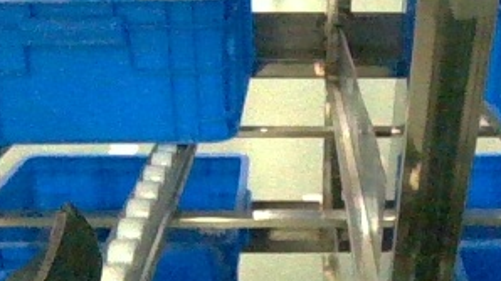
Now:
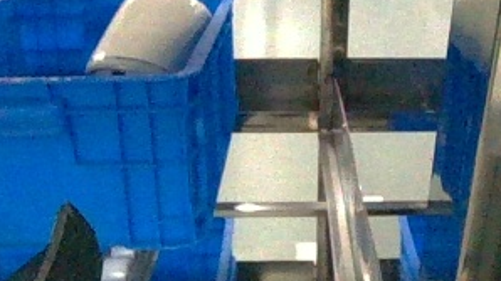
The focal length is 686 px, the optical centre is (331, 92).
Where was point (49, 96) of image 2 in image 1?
[112, 13]
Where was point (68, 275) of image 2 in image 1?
on the gripper
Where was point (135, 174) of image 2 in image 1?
[179, 79]
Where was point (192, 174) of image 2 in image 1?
[225, 82]
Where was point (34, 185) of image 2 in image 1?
[98, 89]
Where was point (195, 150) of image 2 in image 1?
[227, 64]
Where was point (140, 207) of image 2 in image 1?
[182, 108]
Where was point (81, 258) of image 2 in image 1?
on the gripper
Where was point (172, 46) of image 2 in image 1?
out of view
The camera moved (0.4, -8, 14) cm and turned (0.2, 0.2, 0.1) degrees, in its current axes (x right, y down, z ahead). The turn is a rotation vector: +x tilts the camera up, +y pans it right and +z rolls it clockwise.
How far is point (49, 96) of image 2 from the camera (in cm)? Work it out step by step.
In image 1: (112, 13)
Lens distortion: small
With the camera's turn undone = (112, 13) rotated by (-0.2, -0.2, -0.1) degrees = (109, 16)
Parallax in y = 16 − 96 = -80 px
Pixels from centre = 16 − 92 = -76 px
Depth = (focal length × move down − pixels from centre × move ahead) / parallax = (686 × (-8) − (-76) × 14) / (-80) = (-5488 − (-1064)) / (-80) = -4424 / (-80) = 55.3 cm
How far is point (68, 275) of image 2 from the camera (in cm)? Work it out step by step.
In image 1: it moves with the camera, so can't triangulate
Estimated depth ≈ 8.6 cm
